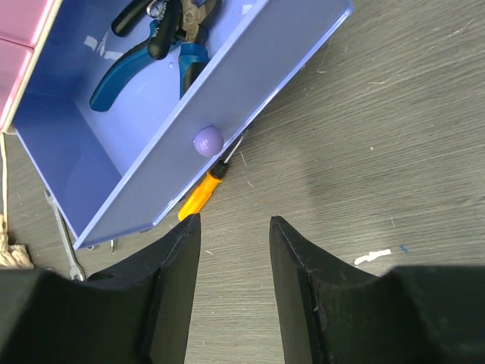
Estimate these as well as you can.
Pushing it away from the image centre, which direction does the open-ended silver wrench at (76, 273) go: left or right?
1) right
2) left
2
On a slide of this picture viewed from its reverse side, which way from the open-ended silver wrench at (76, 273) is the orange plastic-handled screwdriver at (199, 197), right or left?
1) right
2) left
2
